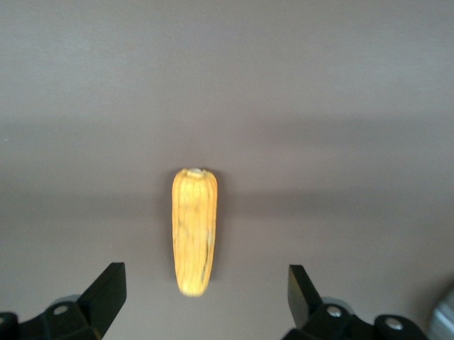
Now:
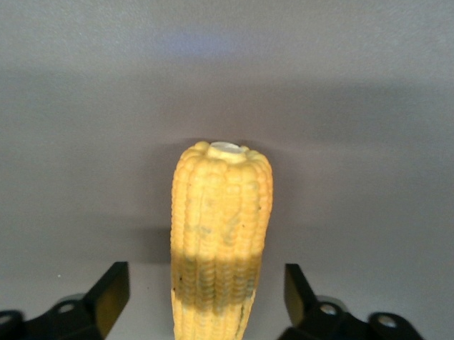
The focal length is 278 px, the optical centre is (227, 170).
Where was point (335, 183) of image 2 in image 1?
[251, 186]
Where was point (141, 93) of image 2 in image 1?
[156, 149]
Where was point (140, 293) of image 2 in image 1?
[156, 253]
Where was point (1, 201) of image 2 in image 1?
[85, 204]
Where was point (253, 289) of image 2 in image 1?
[211, 237]
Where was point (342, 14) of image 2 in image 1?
[242, 112]
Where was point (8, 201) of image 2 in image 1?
[89, 204]
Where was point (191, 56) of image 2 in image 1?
[178, 131]
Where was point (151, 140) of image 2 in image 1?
[161, 169]
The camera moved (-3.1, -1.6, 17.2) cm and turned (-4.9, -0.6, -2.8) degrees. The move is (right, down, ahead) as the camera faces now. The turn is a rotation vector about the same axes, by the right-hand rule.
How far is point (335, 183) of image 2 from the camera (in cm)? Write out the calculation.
Same point in image 1: (251, 186)
Lens distortion: small
Corrected for the turn = (251, 186) rotated by (4.9, 0.6, 2.8) degrees = (254, 163)
Disparity in x = 254 − 335 = -81 px
Pixels from centre = 254 − 227 = 27 px
Depth = (focal length × move right − pixels from centre × move ahead) ÷ disparity = (278 × (-3.1) − 27 × 17.2) ÷ (-81) = (-861.8 − 464.4) ÷ (-81) = -1326.2 ÷ (-81) = 16.4 cm
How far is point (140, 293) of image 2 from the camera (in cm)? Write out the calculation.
Same point in image 1: (156, 253)
Lens distortion: small
Corrected for the turn = (156, 253) rotated by (4.9, 0.6, 2.8) degrees = (157, 224)
Disparity in y = 224 − 293 = -69 px
Pixels from centre = 224 − 170 = 54 px
Depth = (focal length × move down − pixels from centre × move ahead) ÷ disparity = (278 × (-1.6) − 54 × 17.2) ÷ (-69) = (-444.8 − 928.8) ÷ (-69) = -1373.6 ÷ (-69) = 19.9 cm
